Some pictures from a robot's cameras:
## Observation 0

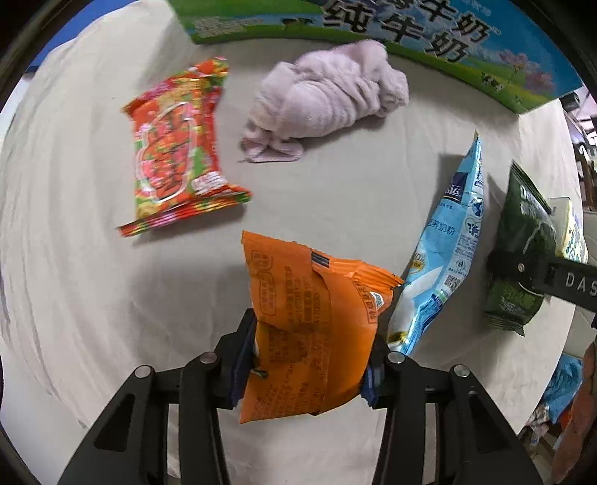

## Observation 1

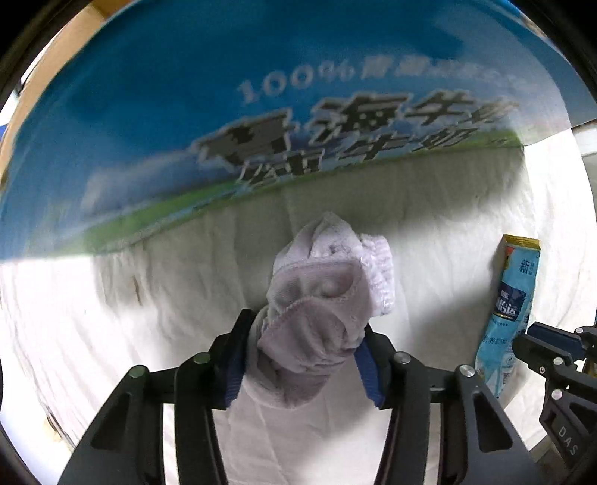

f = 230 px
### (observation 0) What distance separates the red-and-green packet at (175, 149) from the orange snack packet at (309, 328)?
133 millimeters.

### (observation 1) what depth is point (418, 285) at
157 millimeters.

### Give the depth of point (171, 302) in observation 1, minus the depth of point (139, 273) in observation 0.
39 millimeters.

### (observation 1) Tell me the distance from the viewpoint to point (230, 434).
165 millimeters.

